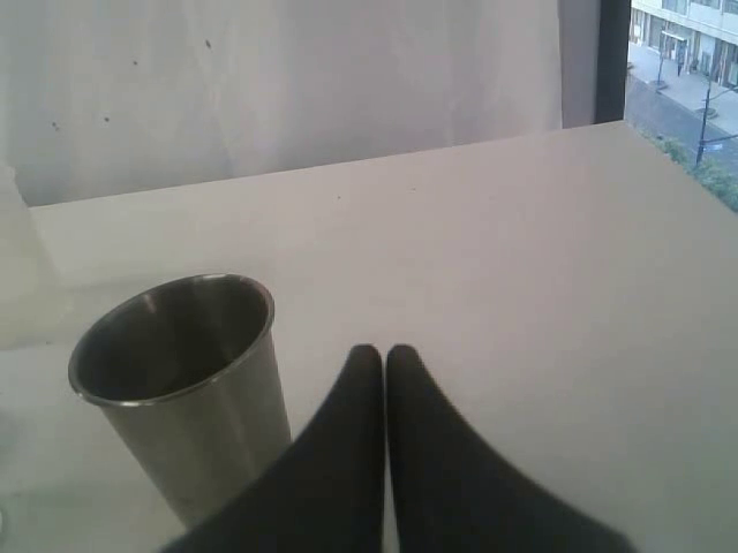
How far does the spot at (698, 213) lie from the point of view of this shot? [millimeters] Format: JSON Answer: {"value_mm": 532}
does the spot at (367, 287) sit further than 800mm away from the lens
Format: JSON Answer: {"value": false}
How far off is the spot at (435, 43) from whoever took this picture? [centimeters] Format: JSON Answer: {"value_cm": 77.2}
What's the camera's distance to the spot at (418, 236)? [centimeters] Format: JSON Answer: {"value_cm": 56.6}
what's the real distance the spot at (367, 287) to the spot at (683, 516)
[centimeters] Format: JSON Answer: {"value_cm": 28.4}
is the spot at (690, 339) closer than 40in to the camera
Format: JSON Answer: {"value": true}
